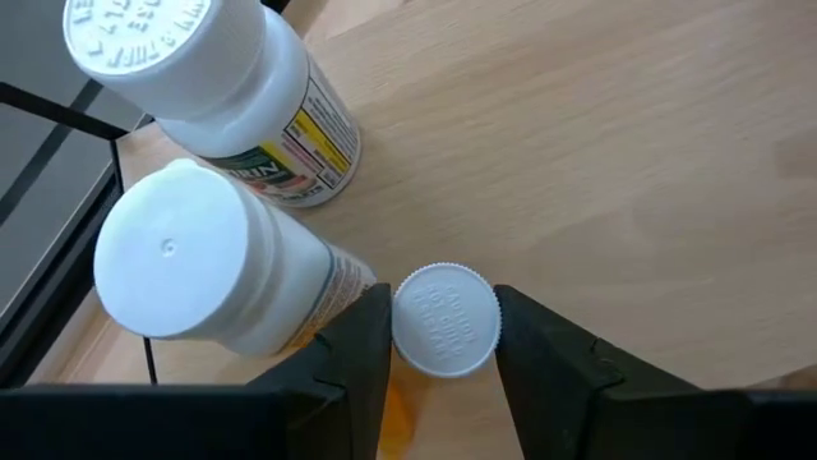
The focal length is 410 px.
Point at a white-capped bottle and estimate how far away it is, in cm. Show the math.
Pixel: (217, 272)
Opposite edges: (186, 338), (267, 205)
Size in the image = √((267 − 186)² + (338 − 205)²) = 156 px
Physical size ≈ 3.2 cm
Depth = focal length × physical size ÷ size in the image = 410 × 3.2 ÷ 156 = 8.4 cm
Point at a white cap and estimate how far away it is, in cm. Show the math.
Pixel: (447, 320)
Opposite edges: (446, 263), (446, 376)
Size in the image = 376 − 263 = 113 px
Physical size ≈ 2.5 cm
Depth = focal length × physical size ÷ size in the image = 410 × 2.5 ÷ 113 = 9.1 cm
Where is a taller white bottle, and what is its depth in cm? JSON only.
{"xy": [206, 59], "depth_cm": 9.2}
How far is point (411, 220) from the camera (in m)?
0.165
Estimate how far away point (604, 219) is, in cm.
15.1
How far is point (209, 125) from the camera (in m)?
0.104
